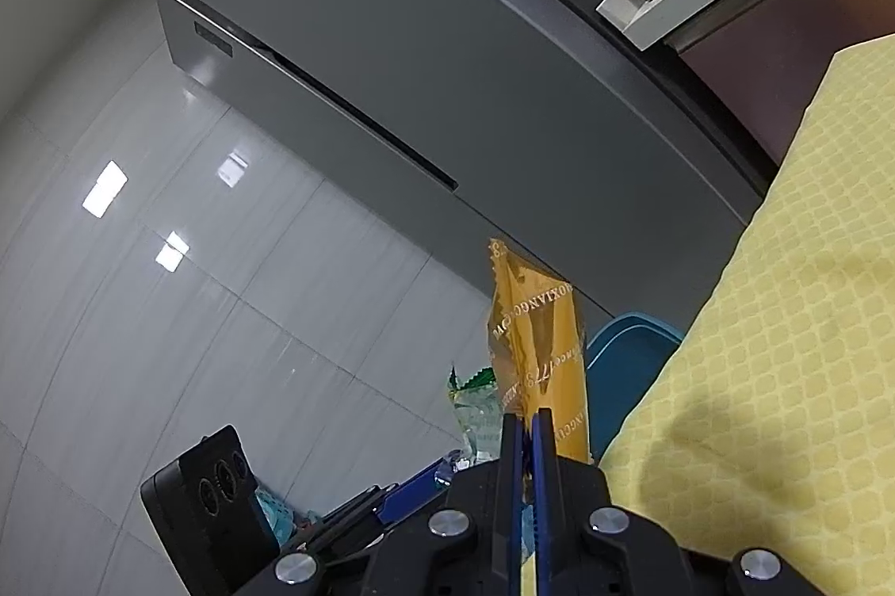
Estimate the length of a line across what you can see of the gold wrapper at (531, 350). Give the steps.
Real span ≈ 2.7 cm
Edges: (490, 355), (582, 346)
Span in pixels = √((582 − 490)² + (355 − 346)²) = 92 px
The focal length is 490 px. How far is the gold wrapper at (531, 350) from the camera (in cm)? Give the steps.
Depth = focal length × real span ÷ span in pixels = 490 × 2.7 ÷ 92 = 14.4 cm
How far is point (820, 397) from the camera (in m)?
0.163
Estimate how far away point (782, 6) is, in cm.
41.1
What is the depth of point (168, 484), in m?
0.156
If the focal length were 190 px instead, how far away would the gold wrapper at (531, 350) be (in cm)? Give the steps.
Depth = focal length × real span ÷ span in pixels = 190 × 2.7 ÷ 92 = 5.6 cm
